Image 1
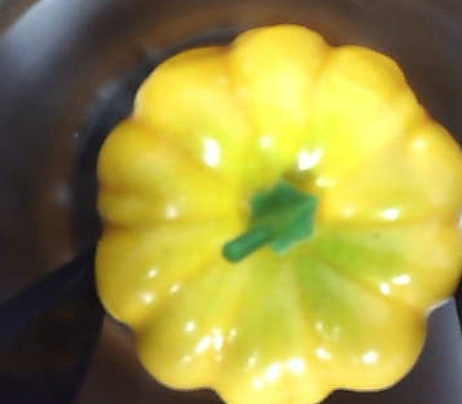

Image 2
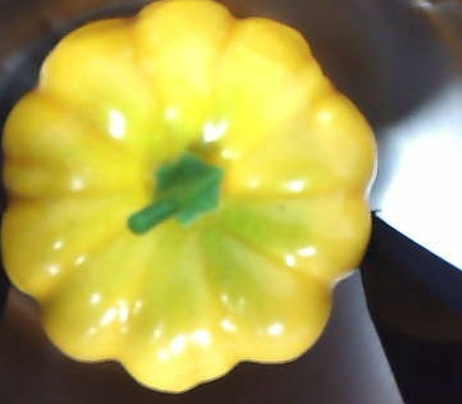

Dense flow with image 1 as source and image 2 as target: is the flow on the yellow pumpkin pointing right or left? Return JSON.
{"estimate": "left"}

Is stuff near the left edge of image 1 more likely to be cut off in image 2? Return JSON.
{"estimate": "yes"}

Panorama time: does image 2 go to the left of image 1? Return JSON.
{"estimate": "no"}

